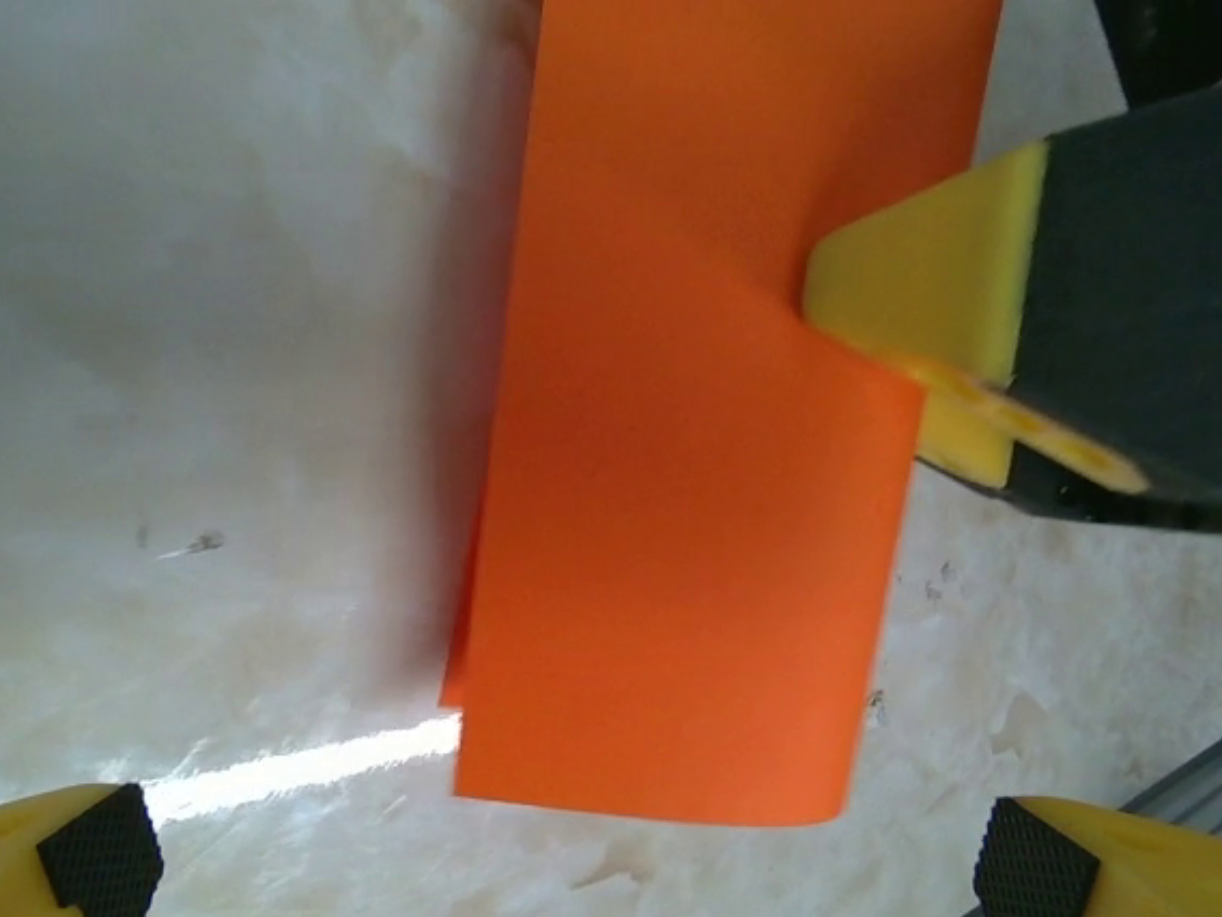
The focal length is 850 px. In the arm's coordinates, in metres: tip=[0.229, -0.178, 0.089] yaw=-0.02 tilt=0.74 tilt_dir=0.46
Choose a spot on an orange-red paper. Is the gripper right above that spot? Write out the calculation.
Orange-red paper: pixel (700, 457)
Going straight down, the gripper lands at: (298, 666)
Error right in the image ≈ 0.058 m
Error up in the image ≈ 0.037 m
Image right, in the arm's axes = (cos(yaw), sin(yaw)) = (cos(-0.02), sin(-0.02)) = (1.000, -0.020)
Image up, in the arm's axes = (-sin(yaw), cos(yaw)) = (0.020, 1.000)
Move = error right × image right + error up × image up = 0.058 × (1.000, -0.020) + 0.037 × (0.020, 1.000) = (0.059, 0.036) m
Target = tip + move = (0.229, -0.178) + (0.059, 0.036) = (0.288, -0.142) m
Distance to move = √(0.059² + 0.036²) = 0.069 m
Lined up (within 0.02 m)? 0.069 ≥ 0.02, so no
